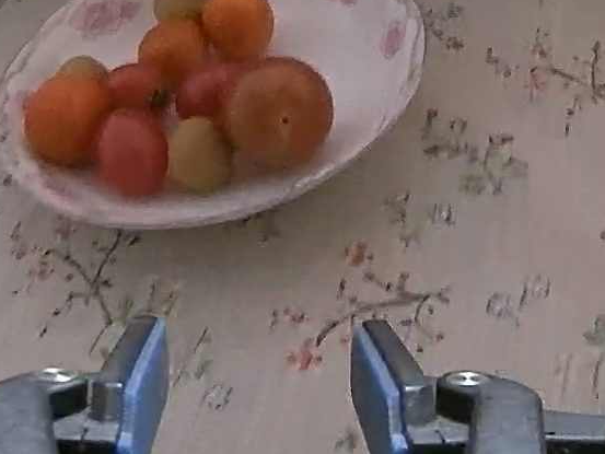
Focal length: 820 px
- If the larger reddish fruit @ <129, 142> were packed so it is in the same image column as the brown fruit @ <281, 103>, would that mean pushing it left? Return JSON.
- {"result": "no"}
- Counting pixel columns from the left edge, does the larger reddish fruit @ <129, 142> sit in a higher-numbered column than the brown fruit @ <281, 103>? Return JSON.
- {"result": "no"}
